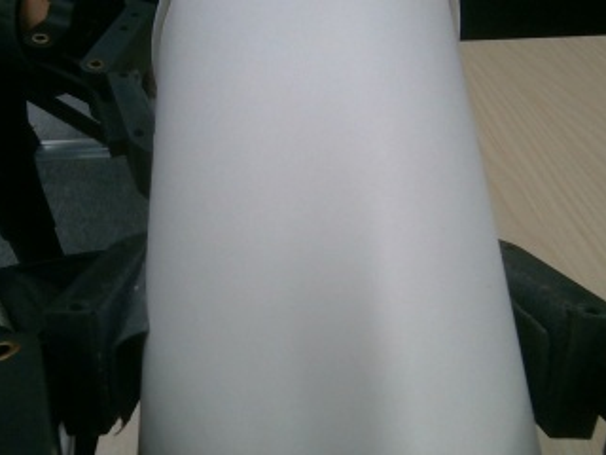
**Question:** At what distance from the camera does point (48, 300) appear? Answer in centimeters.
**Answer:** 34.4

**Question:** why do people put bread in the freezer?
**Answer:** freezing it keeps it from going stale or moldy for much longer.

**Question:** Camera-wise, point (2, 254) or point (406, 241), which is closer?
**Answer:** point (406, 241)

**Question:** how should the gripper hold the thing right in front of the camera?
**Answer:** gently but firmly, without squashing it

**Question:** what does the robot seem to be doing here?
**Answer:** it seems to be gripping a big, smooth white object between its dark jaws.

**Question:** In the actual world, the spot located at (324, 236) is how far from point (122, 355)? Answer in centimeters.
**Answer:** 3.9

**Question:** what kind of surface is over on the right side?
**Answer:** a light wood-grain tabletop

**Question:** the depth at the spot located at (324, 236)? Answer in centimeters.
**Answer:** 6.4

